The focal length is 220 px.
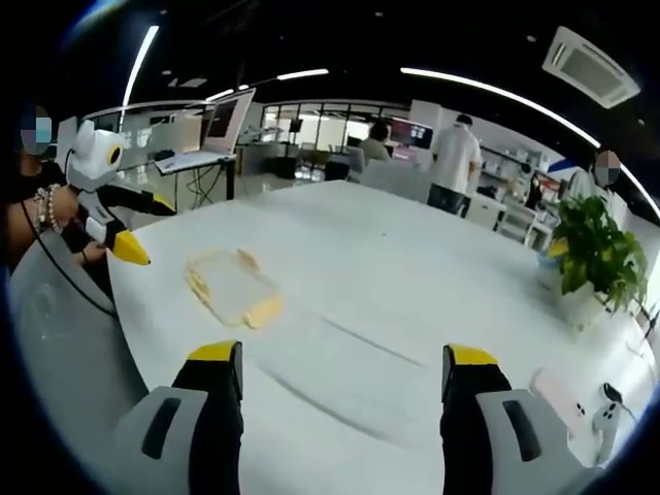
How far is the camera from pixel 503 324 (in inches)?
12.12

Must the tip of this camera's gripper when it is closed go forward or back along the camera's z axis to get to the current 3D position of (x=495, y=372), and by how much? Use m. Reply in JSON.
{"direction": "back", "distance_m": 0.066}

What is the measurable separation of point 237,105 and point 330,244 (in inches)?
24.70

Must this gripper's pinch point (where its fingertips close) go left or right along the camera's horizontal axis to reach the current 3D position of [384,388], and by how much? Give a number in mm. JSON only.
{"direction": "right", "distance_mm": 38}

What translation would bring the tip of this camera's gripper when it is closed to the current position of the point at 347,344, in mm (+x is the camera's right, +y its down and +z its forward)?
(-1, 61, 125)

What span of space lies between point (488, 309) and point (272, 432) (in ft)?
1.348

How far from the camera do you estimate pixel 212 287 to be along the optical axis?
0.298m

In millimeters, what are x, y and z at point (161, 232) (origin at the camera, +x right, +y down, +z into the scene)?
(-444, -46, 414)

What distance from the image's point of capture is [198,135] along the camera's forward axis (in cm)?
412.9

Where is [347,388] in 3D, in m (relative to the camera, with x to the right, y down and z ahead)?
(0.009, 0.145, 0.199)

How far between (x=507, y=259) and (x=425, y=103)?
5527 millimetres

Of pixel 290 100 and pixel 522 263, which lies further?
pixel 290 100

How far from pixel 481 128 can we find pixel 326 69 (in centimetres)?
402.8

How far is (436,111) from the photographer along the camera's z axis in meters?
4.320

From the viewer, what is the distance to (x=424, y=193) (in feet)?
4.364

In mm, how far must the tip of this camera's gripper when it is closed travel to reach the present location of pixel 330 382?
115

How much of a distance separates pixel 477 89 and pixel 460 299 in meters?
5.895

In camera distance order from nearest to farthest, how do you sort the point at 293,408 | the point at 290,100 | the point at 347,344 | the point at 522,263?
the point at 293,408, the point at 347,344, the point at 522,263, the point at 290,100

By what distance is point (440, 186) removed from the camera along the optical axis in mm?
2163

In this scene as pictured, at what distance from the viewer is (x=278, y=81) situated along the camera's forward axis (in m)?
4.656

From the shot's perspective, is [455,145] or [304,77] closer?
[455,145]

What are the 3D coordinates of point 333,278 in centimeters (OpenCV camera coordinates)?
(-0.9, 4.8, 37.2)

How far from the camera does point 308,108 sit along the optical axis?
4990 mm

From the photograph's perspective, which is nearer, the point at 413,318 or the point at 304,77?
the point at 413,318

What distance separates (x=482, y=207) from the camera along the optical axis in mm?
2357

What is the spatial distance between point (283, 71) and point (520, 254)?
19.339 feet

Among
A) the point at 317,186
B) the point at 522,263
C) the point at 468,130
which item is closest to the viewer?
the point at 522,263
